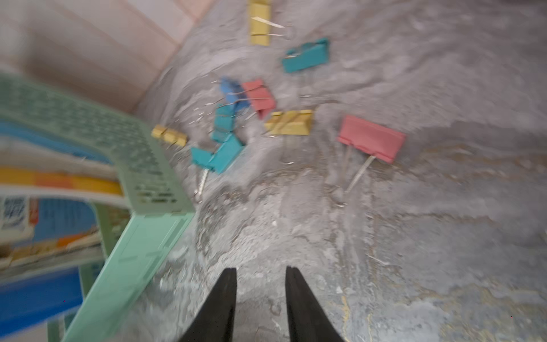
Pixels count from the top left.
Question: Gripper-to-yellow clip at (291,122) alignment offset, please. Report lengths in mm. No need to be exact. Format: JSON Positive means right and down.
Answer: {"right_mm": 31, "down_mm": -34}

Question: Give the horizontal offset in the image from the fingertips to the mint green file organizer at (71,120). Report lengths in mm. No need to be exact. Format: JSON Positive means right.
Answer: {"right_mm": -277}

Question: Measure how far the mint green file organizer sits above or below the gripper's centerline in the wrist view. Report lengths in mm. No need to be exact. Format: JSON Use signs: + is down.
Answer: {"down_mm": -23}

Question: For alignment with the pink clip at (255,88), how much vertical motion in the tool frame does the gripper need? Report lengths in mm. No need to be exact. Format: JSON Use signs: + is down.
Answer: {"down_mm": -63}

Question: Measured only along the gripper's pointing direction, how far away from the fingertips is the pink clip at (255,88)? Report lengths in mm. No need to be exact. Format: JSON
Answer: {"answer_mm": 210}

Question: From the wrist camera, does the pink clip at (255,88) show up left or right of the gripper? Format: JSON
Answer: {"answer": "left"}

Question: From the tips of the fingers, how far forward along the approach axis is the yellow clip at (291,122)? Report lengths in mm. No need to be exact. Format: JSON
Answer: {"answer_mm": 155}

